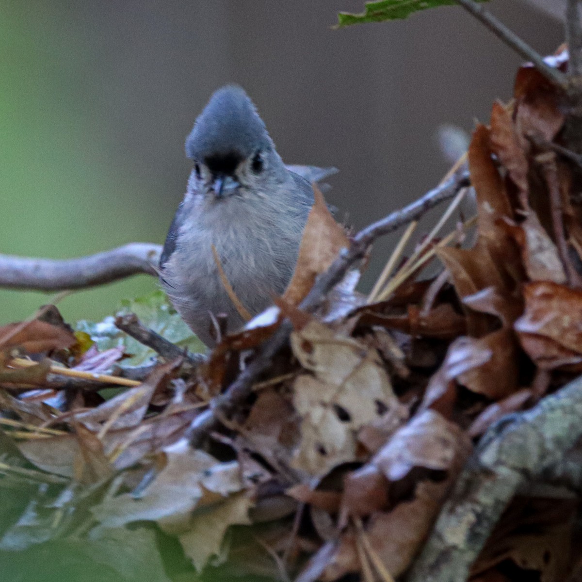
Input: does the pine needle at pixel (77, 373) sit closer to the lens than the twig at pixel (316, 300) does
(1) No
(2) Yes
Output: 1
Input: Give me the range from the camera to point (533, 221).
(1) 35.4 cm
(2) 19.9 cm
(3) 11.2 cm
Output: 1
Input: If I drew a straight line from the twig at pixel (316, 300) to point (544, 307), how long would it be?
(1) 3.2 cm
(2) 0.7 cm
(3) 1.5 cm
(4) 6.8 cm
Output: 4
Input: Depth of point (580, 318) from the viewer?
(1) 332.9 cm
(2) 154.8 cm
(3) 33.4 cm
(4) 71.9 cm
Output: 3
Input: Range to point (298, 316)?
(1) 68.9 cm
(2) 8.8 cm
(3) 17.4 cm
(4) 34.7 cm
Output: 4
Input: How far off is point (544, 307) from whoever took this picture?
(1) 33.6 cm
(2) 60.4 cm
Output: 1
